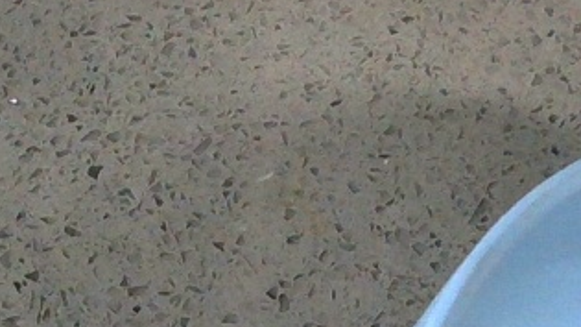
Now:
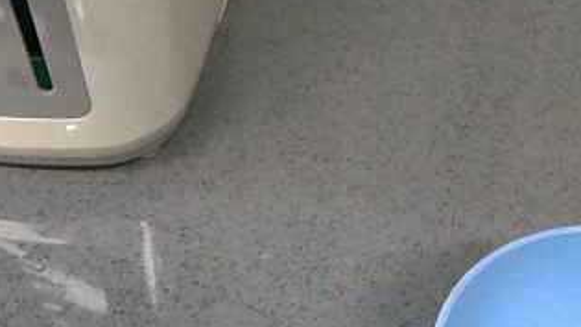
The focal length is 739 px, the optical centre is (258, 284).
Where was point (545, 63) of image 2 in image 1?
out of view
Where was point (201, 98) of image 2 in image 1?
out of view
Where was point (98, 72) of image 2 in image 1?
out of view
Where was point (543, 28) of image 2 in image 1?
out of view
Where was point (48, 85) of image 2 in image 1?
out of view
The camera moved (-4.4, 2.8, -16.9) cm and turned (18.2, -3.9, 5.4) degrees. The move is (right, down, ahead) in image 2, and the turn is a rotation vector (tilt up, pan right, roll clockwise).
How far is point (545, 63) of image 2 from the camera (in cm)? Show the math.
Match in image 1: out of view, so can't triangulate
Depth by eye ≈ 42.1 cm
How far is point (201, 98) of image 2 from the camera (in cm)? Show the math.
Match in image 1: out of view, so can't triangulate
Depth by eye ≈ 41.0 cm
